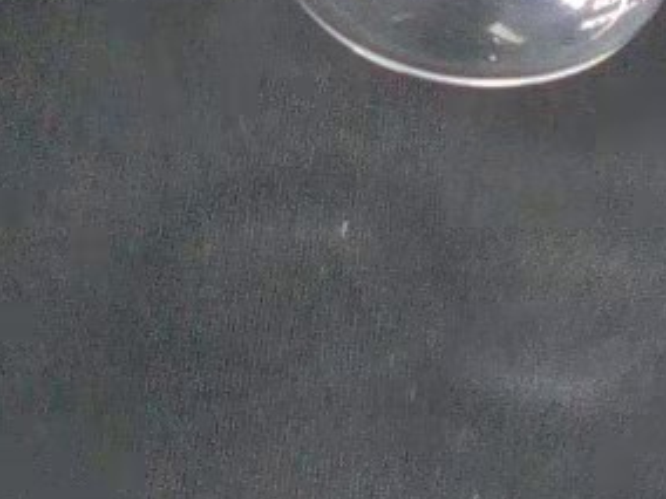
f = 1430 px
The spot at pixel (55, 188) and the spot at pixel (303, 422): distance?
A. 47 mm
B. 27 mm
A. 47 mm
What depth would a depth sensor at the camera report for the spot at pixel (599, 310)?
A. 274 mm
B. 187 mm
C. 402 mm
D. 589 mm
B. 187 mm
what depth is the spot at pixel (188, 385) at
A. 55 mm
B. 99 mm
C. 178 mm
D. 320 mm
C. 178 mm
the camera and the spot at pixel (303, 422) less than 80 mm apart?
A. No
B. Yes
A. No
Tell me how far into the scene the spot at pixel (5, 434) sits, measured from the camera.
A. 97 mm
B. 54 mm
C. 174 mm
C. 174 mm
